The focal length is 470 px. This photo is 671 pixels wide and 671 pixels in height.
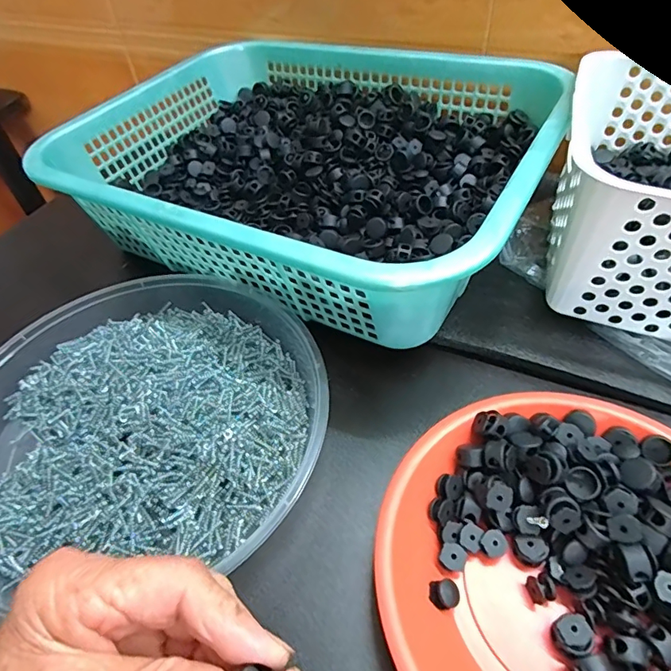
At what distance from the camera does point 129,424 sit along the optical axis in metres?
0.291

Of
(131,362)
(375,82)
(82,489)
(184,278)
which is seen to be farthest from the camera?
(375,82)

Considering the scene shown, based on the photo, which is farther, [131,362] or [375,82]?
[375,82]

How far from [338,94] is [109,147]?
0.728 ft

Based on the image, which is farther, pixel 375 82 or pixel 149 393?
pixel 375 82

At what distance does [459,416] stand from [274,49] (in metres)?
0.445

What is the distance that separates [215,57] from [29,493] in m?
0.451

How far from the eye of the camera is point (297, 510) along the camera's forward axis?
0.275 meters

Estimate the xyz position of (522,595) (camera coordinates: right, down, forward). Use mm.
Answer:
(96, 133, 240)

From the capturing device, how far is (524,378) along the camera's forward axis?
1.065ft

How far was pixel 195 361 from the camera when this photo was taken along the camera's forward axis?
31.4cm

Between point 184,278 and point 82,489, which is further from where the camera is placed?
point 184,278

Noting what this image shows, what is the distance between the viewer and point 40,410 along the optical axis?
32.0cm

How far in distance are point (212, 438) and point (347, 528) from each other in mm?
95

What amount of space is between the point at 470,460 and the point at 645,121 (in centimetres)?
32.7

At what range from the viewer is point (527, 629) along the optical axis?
0.757ft

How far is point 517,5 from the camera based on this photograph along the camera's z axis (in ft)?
1.321

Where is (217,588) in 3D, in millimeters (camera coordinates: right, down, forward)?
(-42, 90, 167)

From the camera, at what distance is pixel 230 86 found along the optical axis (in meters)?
0.522

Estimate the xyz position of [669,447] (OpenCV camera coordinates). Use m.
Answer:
(0.182, 0.062, 0.257)

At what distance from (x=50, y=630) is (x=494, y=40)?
0.514 metres

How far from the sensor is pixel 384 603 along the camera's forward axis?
0.716 feet

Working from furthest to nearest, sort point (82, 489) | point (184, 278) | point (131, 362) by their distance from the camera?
point (184, 278), point (131, 362), point (82, 489)
